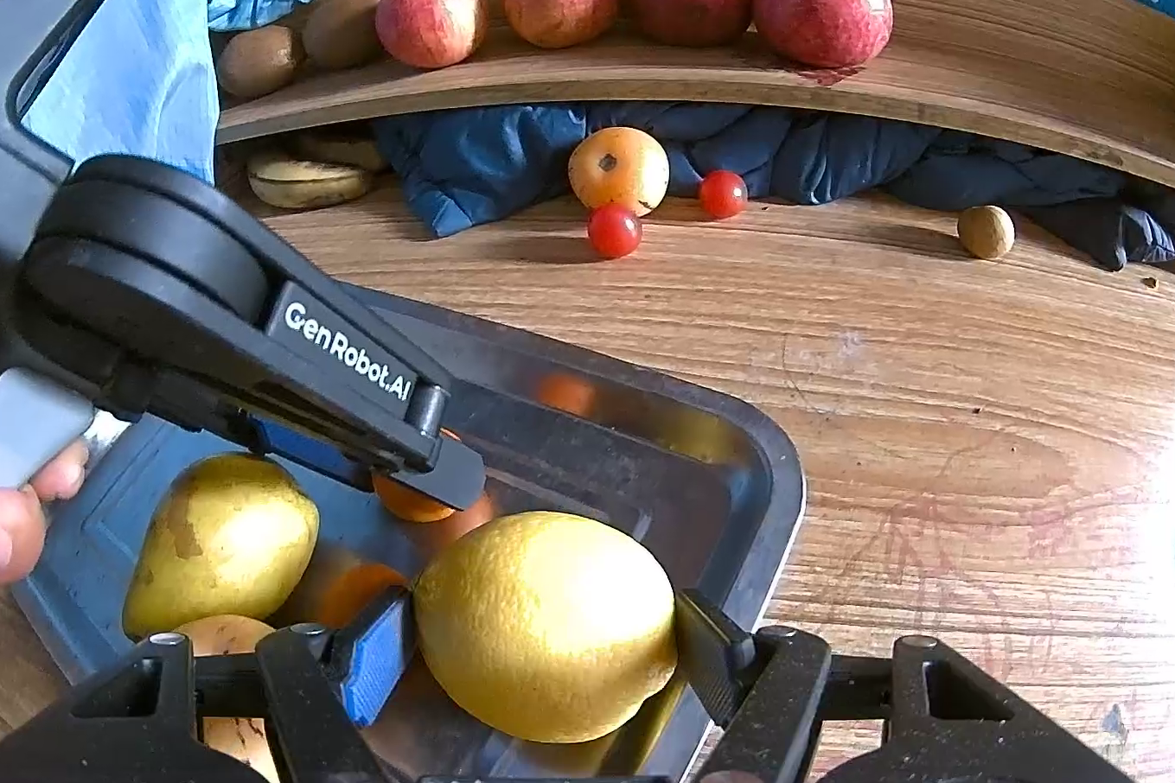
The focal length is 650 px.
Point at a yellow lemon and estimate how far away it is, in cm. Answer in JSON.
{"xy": [543, 617], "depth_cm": 11.3}
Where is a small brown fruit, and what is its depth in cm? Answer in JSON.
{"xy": [985, 227], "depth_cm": 23.4}
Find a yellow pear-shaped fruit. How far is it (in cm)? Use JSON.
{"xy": [231, 536], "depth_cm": 16.7}
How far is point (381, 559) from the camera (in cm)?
20.4
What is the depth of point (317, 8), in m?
0.339
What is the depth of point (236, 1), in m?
0.309
